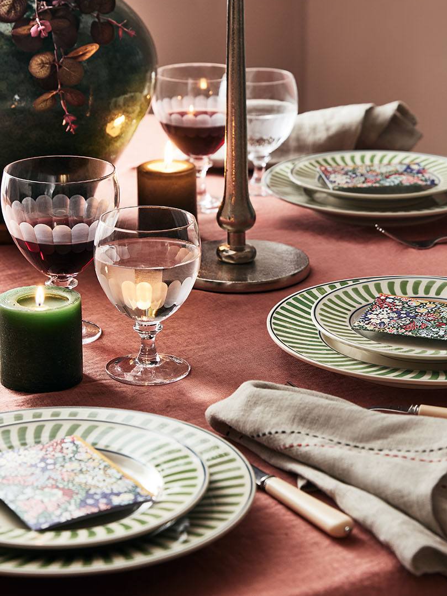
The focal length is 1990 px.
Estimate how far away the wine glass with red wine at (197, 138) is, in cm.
208.1
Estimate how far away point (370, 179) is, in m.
2.12
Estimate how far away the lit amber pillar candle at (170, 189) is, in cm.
194.8
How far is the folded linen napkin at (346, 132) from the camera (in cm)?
236.0
